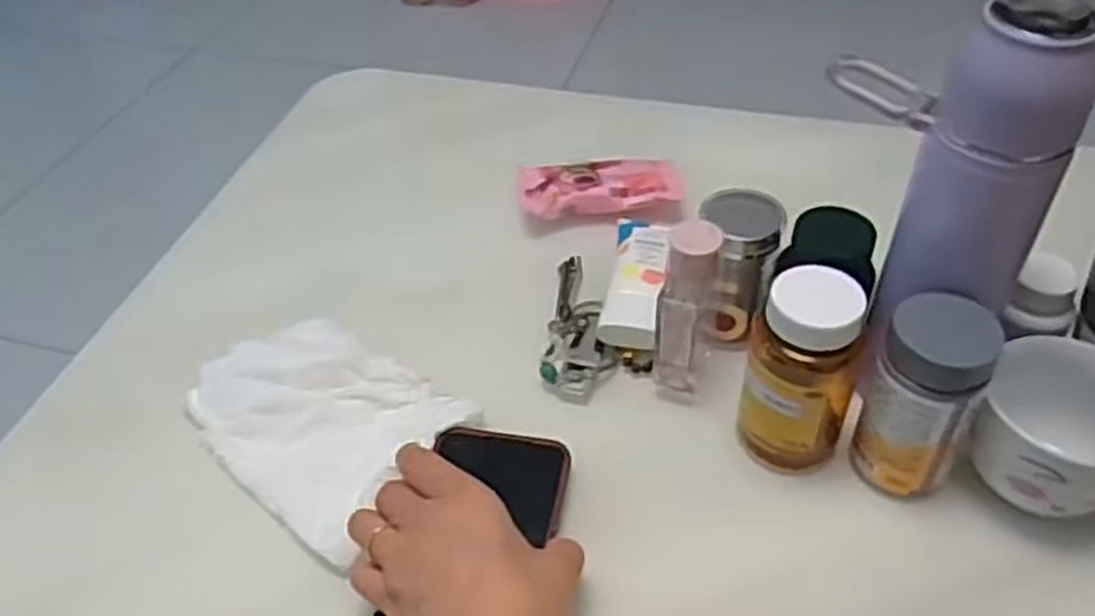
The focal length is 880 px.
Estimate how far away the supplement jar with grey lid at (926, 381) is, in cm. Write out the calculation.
Edge pixels: (962, 296), (880, 490)
Real span ≈ 10.9 cm
Span in the image = √((962 - 880)² + (490 - 296)²) = 211 px
Depth = focal length · real span / span in the image = 880 · 10.9 / 211 = 45.5 cm
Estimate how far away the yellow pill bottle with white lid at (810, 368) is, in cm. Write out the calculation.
Edge pixels: (821, 264), (784, 472)
Real span ≈ 11.2 cm
Span in the image = √((821 - 784)² + (472 - 264)²) = 211 px
Depth = focal length · real span / span in the image = 880 · 11.2 / 211 = 46.7 cm
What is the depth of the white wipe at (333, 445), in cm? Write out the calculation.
Edge pixels: (208, 362), (373, 508)
Real span ≈ 13.0 cm
Span in the image = √((373 - 208)² + (508 - 362)²) = 220 px
Depth = focal length · real span / span in the image = 880 · 13.0 / 220 = 52.0 cm
